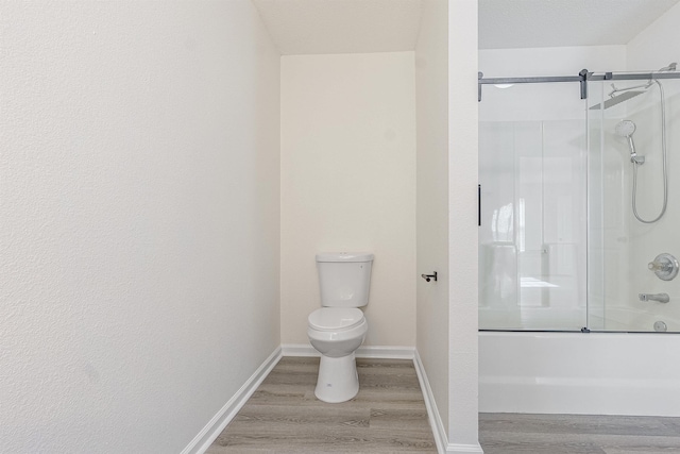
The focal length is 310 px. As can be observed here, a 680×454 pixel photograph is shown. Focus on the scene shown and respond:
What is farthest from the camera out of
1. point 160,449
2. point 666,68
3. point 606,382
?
point 666,68

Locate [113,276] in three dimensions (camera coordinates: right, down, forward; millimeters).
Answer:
(-660, 145, 890)

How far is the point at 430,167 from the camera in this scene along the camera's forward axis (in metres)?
1.65

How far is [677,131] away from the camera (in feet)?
6.40

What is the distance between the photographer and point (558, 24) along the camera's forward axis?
2117 mm

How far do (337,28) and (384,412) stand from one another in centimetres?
235

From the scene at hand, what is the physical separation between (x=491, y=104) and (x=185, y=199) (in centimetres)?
220

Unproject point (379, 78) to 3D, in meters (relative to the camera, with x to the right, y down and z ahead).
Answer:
(0.30, -1.12, 2.30)

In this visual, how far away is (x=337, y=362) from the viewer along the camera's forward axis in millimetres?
1761

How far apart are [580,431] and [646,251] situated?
1372mm

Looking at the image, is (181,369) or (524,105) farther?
(524,105)

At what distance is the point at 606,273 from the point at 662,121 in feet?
3.47

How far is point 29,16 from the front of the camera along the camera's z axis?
685 mm

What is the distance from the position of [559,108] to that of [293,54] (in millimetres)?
2031

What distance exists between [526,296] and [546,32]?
191cm

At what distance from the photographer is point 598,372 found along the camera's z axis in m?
1.64

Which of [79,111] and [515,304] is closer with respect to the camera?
[79,111]

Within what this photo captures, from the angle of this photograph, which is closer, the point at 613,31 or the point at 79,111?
the point at 79,111

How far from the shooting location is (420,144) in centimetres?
205

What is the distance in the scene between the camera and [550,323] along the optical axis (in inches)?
82.7

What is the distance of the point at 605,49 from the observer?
2.33m

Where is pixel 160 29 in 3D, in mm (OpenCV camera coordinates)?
(-628, -693, 1073)

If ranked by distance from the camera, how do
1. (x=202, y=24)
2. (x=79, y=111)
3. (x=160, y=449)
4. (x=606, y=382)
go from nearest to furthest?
1. (x=79, y=111)
2. (x=160, y=449)
3. (x=202, y=24)
4. (x=606, y=382)
